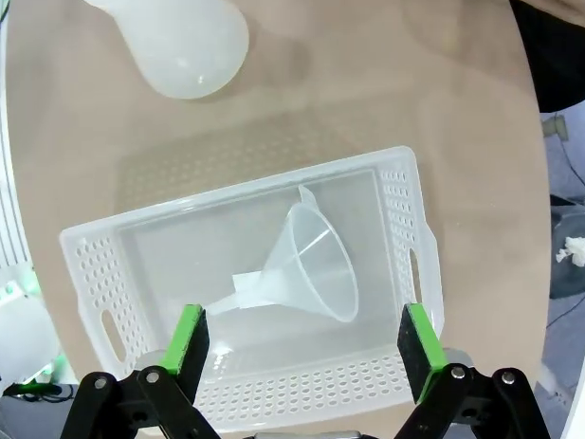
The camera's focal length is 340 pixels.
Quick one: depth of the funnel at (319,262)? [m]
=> 0.319 m
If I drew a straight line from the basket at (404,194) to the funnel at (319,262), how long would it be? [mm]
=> 109 mm
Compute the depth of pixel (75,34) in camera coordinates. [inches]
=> 11.2 in
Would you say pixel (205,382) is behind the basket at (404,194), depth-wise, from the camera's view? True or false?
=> True
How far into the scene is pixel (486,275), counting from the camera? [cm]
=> 31.9 cm
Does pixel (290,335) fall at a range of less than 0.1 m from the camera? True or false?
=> False
